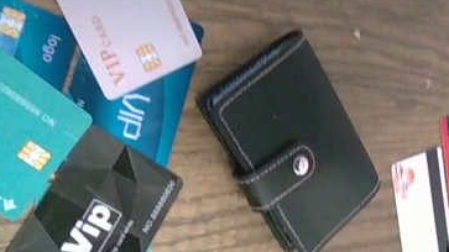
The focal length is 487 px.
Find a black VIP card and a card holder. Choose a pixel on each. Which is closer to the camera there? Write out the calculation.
Black VIP card: pixel (82, 226), depth ≈ 21.3 cm
Card holder: pixel (292, 140), depth ≈ 25.3 cm
Comparison: 21.3 < 25.3
Closer: black VIP card
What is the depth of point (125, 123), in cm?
22.3
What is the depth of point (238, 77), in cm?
24.0
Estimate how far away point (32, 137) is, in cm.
20.0
